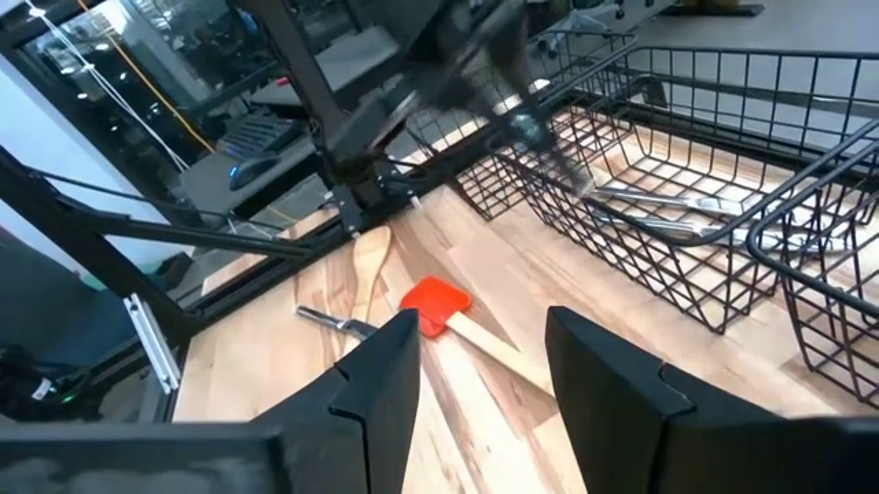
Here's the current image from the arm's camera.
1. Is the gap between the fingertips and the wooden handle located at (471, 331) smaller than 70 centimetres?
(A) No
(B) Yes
(B) Yes
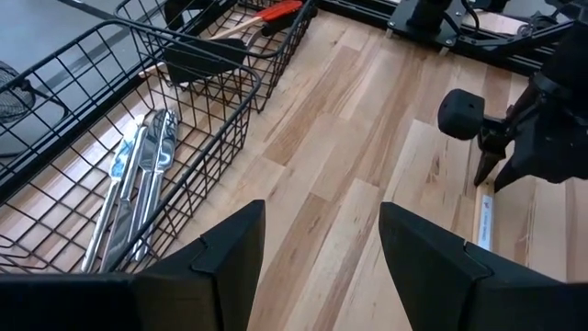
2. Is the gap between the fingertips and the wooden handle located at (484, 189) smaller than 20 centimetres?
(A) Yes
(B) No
(B) No
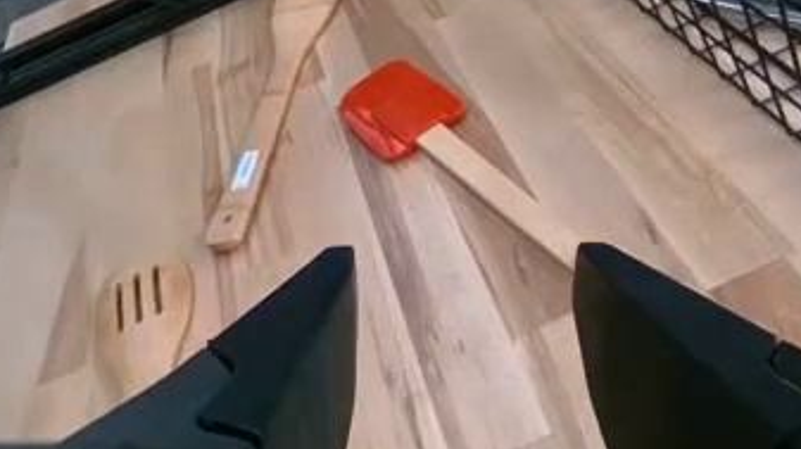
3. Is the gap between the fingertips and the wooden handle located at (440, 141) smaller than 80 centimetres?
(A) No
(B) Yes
(B) Yes
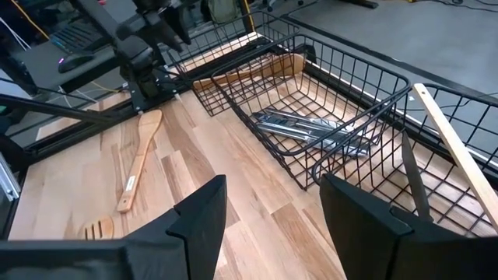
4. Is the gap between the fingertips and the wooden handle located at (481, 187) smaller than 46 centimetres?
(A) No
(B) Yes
(B) Yes
